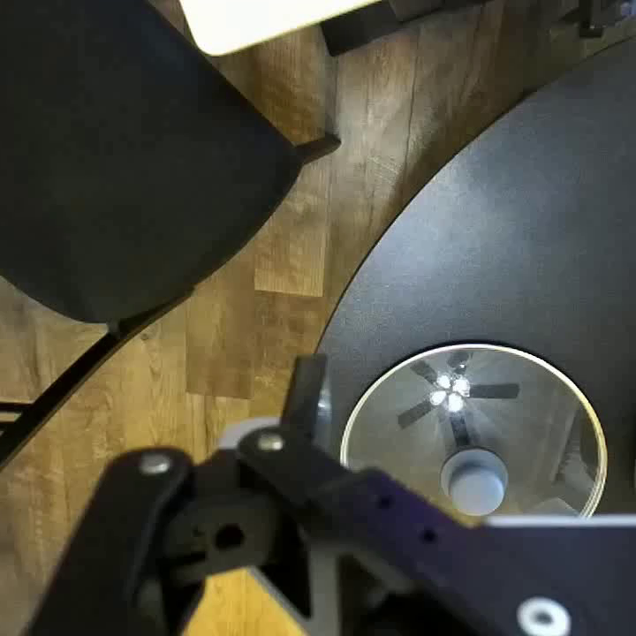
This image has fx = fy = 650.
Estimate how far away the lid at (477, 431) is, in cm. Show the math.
Actual span ≈ 25.6 cm
Edges: (344, 431), (601, 431)
Apparent span = 601 − 344 = 257 px
Distance from the camera = focal length × actual span / apparent span = 650 × 25.6 / 257 = 64.7 cm
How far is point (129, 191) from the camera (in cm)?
87.1
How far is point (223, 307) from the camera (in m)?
1.48
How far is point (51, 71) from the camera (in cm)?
82.4
